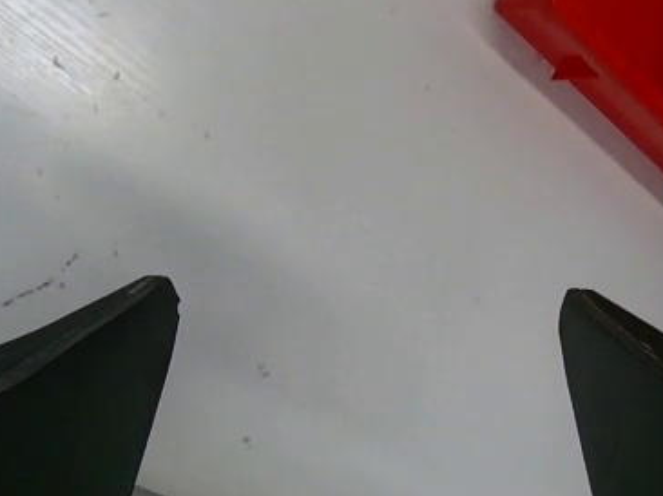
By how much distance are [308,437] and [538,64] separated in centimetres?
26.7

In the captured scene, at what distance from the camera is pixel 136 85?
349mm

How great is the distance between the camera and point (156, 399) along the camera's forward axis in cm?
14.3

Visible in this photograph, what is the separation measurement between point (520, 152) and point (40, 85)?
27.5 centimetres

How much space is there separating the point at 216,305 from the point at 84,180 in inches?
3.63

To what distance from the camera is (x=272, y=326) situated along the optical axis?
1.310 feet

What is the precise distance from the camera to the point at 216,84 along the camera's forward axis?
36.2 centimetres

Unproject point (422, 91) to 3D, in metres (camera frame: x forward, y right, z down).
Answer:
(0.407, 0.053, -0.091)

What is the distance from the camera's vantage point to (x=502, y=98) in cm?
42.9

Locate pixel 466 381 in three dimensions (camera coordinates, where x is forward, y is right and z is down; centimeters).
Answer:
(45.8, 8.8, 8.6)

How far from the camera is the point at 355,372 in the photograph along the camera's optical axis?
0.425m

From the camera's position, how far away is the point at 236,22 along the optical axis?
0.360 meters

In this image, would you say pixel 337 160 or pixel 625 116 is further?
pixel 625 116

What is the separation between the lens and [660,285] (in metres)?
0.512

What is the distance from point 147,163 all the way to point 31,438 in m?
0.273

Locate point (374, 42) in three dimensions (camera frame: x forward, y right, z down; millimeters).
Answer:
(390, 24, -114)

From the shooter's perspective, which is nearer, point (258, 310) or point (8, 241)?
point (8, 241)

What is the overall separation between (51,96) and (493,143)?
0.248 metres

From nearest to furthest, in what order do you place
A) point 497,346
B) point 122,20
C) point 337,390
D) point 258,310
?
point 122,20, point 258,310, point 337,390, point 497,346

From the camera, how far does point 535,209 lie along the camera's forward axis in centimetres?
45.4

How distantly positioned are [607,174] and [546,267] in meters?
0.078

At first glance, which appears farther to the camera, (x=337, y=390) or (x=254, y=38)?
(x=337, y=390)

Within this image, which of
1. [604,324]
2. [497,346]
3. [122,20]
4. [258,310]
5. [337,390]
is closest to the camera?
[604,324]
